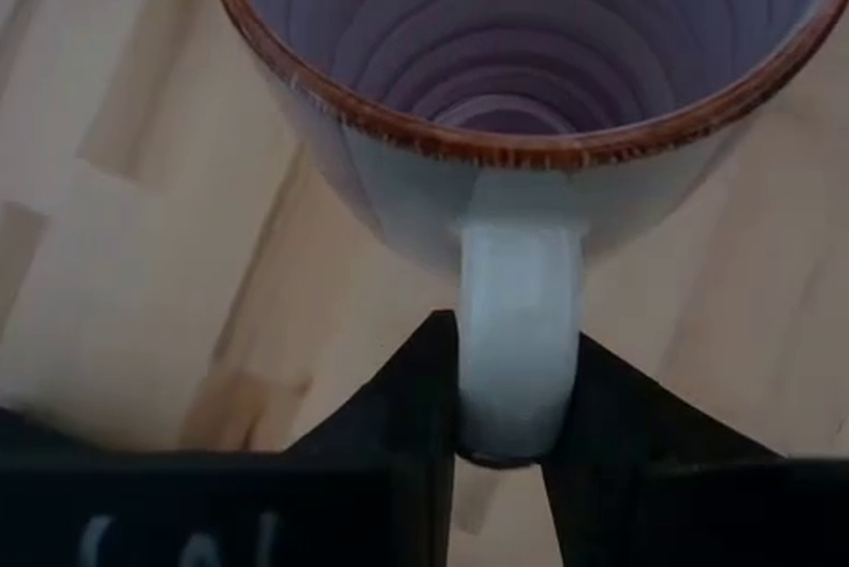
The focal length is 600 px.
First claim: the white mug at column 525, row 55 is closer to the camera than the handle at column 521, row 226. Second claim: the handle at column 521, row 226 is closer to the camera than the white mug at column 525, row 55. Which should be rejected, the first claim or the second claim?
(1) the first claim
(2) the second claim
1
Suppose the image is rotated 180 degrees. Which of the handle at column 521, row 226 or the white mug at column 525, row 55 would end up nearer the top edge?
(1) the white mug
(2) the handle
2
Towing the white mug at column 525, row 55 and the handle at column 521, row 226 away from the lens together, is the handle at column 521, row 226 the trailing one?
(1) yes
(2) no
1
